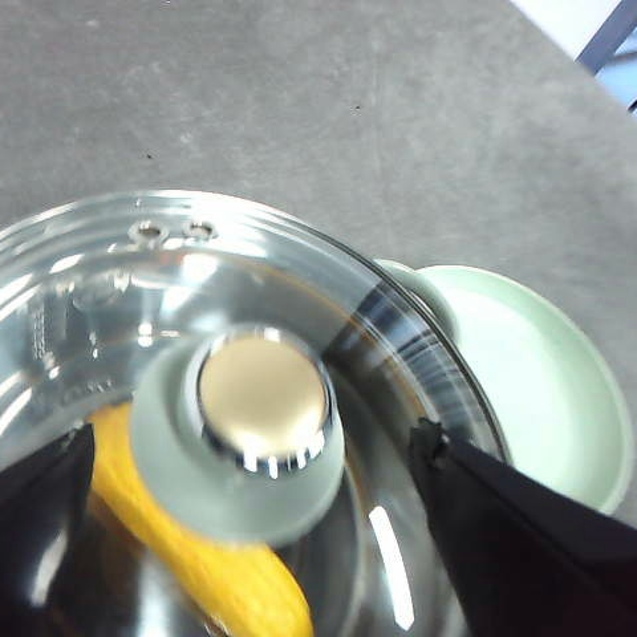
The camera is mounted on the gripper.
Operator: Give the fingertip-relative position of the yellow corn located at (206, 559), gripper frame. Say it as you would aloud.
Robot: One inch to the left, then four inches down, then three inches forward.
